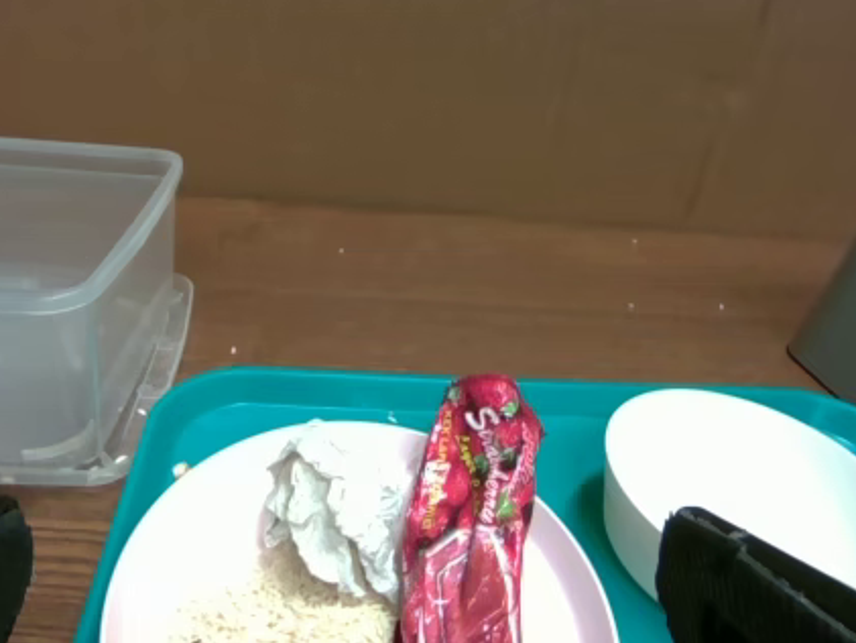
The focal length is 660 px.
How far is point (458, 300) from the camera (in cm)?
48.3
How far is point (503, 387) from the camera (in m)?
0.278
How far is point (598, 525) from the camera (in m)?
0.307
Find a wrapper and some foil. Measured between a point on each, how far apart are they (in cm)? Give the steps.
Wrapper: pixel (468, 521), depth ≈ 25.0 cm
Foil: pixel (336, 511), depth ≈ 25.9 cm
Difference across the image ≈ 5.0 cm
Depth difference = 25.9 - 25.0 = 0.9 cm
Distance = √(difference across the image² + depth difference²) = √(5.0² + 0.9²) = 5.1 cm
